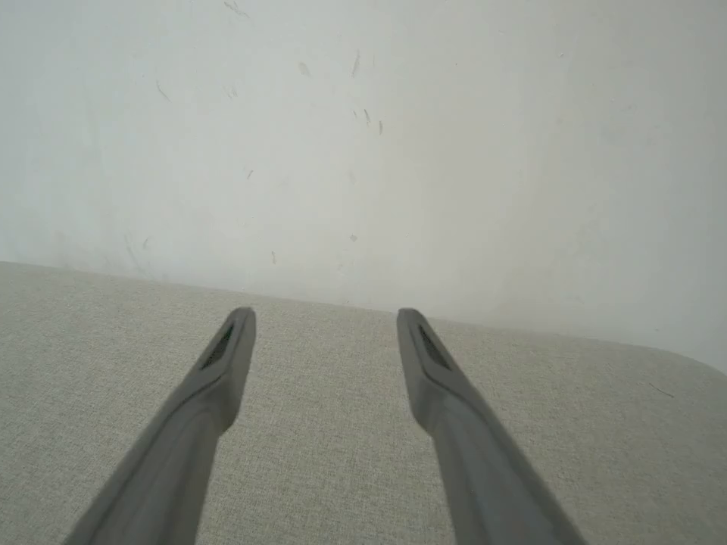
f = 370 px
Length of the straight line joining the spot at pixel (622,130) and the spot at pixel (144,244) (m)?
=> 0.684 m
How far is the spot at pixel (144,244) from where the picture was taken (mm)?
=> 595 mm
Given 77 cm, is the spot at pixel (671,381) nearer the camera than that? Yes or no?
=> Yes
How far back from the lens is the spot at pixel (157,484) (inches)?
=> 2.3 in
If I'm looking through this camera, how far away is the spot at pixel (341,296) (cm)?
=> 58.6 cm
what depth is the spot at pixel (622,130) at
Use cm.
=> 43.2 cm
